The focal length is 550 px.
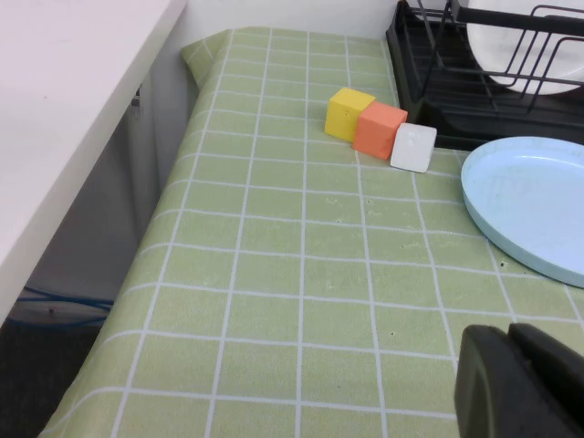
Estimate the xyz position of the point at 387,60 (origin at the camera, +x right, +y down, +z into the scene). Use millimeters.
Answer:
(125, -211, 704)

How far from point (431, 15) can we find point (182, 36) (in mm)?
338

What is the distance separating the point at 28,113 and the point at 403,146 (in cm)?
33.8

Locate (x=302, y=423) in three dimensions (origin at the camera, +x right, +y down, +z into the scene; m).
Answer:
(0.008, 0.109, 0.306)

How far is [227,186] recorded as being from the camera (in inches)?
18.56

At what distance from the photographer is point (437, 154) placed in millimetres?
537

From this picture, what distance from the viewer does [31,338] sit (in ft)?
3.951

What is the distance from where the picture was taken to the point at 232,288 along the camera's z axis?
1.247ft

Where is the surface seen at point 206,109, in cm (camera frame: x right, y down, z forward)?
(-8.5, -12.1, 57.3)

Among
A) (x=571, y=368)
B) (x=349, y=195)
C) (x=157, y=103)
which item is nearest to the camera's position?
(x=571, y=368)

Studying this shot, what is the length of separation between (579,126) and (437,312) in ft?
0.991

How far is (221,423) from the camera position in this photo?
0.302 meters

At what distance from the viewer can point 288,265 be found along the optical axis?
402mm

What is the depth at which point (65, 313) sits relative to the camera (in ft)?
3.552

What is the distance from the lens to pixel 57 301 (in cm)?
105.6

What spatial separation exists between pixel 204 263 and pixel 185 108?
0.492 metres

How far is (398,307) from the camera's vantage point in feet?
1.243

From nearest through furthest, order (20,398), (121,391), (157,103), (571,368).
(571,368)
(121,391)
(157,103)
(20,398)

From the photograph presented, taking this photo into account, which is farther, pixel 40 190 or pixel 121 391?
pixel 40 190

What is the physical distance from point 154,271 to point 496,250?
0.262 metres

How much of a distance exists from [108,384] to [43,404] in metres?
0.907

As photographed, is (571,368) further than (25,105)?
No

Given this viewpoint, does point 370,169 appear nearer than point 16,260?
No
